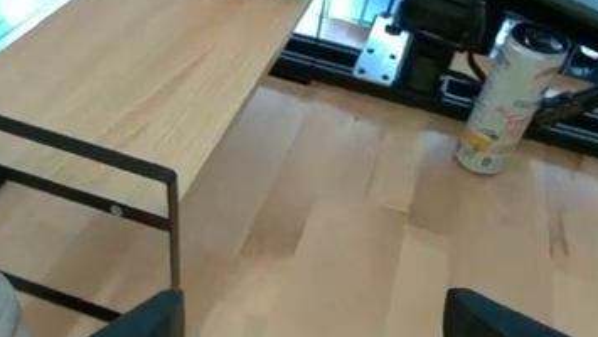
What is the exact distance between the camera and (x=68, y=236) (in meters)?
0.474

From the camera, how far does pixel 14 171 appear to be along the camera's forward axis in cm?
32.8

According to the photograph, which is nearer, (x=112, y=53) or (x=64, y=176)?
(x=64, y=176)

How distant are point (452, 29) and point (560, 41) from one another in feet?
0.397

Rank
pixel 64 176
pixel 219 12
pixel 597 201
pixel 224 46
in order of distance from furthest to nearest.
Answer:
pixel 597 201
pixel 219 12
pixel 224 46
pixel 64 176

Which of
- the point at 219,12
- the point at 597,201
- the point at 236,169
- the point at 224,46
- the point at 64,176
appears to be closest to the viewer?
the point at 64,176

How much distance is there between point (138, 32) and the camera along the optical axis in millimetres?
468

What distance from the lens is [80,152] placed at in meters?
0.302

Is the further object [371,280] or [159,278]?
[371,280]

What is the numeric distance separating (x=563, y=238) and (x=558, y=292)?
2.98 inches

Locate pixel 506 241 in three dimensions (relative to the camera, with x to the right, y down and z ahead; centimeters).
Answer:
(20.3, 7.3, 54.9)

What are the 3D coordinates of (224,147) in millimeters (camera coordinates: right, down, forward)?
(-82, -22, 597)

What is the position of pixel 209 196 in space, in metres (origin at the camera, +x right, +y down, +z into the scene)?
(-0.090, 0.028, 0.538)

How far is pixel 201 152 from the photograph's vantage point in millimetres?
364

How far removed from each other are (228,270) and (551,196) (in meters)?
0.370

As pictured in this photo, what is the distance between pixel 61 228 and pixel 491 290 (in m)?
0.395

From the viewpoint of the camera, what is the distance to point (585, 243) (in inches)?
22.27

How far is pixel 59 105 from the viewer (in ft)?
1.244

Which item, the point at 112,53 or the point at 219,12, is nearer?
the point at 112,53

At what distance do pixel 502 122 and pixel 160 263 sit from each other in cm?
36.8

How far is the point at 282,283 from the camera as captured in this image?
1.544 ft

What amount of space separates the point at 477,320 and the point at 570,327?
1.500 ft

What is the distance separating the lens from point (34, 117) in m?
0.366
